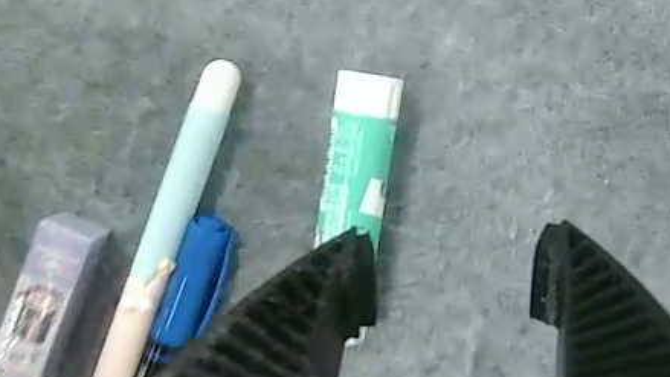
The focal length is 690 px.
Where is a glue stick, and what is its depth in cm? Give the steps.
Location: (357, 168)
Edge pixels: (327, 157), (389, 166)
Size in the image = sqrt((389 - 327)^2 + (166 - 157)^2) = 63 px
Actual size ≈ 1.8 cm
Distance from the camera = focal length * actual size / size in the image = 690 * 1.8 / 63 = 19.7 cm
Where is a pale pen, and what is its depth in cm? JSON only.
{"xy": [174, 215], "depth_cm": 20.5}
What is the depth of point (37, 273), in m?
0.201
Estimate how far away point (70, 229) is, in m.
0.204
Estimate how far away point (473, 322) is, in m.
0.222
